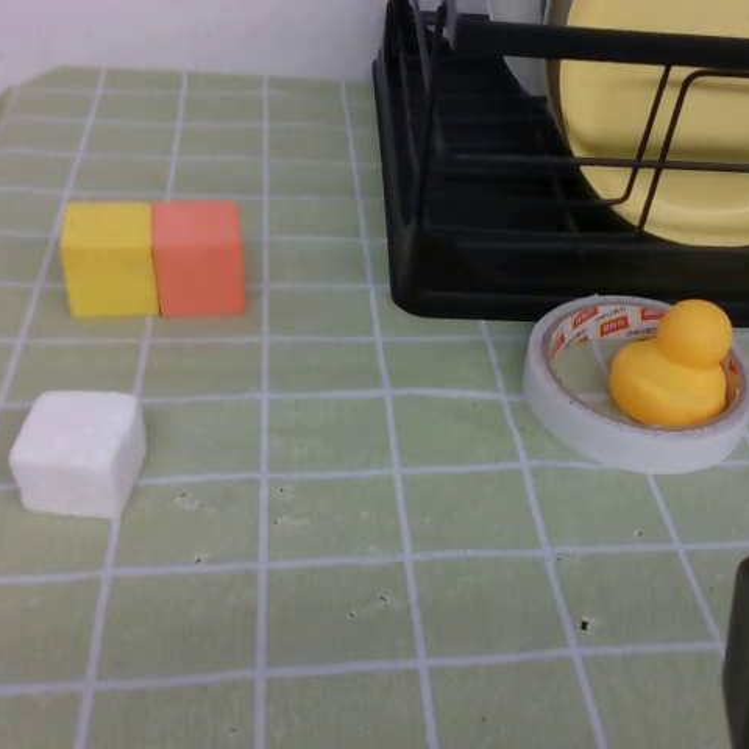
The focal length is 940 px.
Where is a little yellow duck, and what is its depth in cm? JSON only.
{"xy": [671, 367], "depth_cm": 38.5}
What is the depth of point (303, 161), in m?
0.553
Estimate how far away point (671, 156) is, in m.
0.470
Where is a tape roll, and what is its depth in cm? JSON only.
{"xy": [582, 429], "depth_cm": 37.3}
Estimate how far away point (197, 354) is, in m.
0.406
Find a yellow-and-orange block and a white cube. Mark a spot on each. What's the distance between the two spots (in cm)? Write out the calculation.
Yellow-and-orange block: at (153, 258), depth ≈ 40.6 cm
White cube: at (78, 453), depth ≈ 31.9 cm
Difference across the image ≈ 7.8 cm
Depth difference = 40.6 - 31.9 = 8.7 cm
Straight-line distance = √(difference across the image² + depth difference²) = √(7.8² + 8.7²) = 11.7 cm
